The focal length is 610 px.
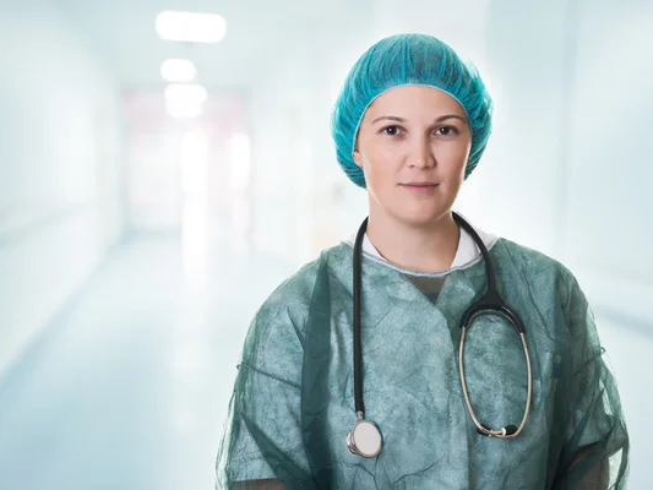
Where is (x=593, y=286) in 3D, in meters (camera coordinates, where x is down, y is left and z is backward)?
(0.11, -0.74, -1.69)

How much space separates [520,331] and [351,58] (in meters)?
2.38

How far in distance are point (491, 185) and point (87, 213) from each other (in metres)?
2.60

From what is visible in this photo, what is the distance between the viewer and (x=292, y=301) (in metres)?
0.83

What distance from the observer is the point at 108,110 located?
2.95 metres

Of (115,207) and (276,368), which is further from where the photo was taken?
(115,207)

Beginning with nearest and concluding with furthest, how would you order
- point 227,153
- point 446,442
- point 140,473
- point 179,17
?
point 446,442
point 140,473
point 179,17
point 227,153

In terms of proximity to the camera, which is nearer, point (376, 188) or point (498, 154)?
point (376, 188)

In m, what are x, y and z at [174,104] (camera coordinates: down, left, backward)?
(-0.62, 0.67, -2.68)

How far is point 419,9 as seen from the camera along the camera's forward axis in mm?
2189

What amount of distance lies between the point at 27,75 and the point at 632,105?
2.70 metres

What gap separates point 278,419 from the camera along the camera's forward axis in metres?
0.81

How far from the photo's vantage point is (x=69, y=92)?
353cm

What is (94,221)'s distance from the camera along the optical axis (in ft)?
11.9

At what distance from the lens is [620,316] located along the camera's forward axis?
5.28 ft

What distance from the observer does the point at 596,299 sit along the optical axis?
171cm

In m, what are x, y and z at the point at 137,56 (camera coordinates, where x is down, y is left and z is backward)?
(-0.82, 0.82, -2.64)

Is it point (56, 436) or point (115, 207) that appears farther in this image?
point (115, 207)

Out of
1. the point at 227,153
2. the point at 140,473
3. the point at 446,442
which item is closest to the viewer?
the point at 446,442

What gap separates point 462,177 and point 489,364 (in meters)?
0.26

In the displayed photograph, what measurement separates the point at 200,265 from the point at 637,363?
6.48 feet

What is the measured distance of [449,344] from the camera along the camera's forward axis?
0.82 meters

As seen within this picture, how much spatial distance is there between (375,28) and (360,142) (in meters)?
1.81
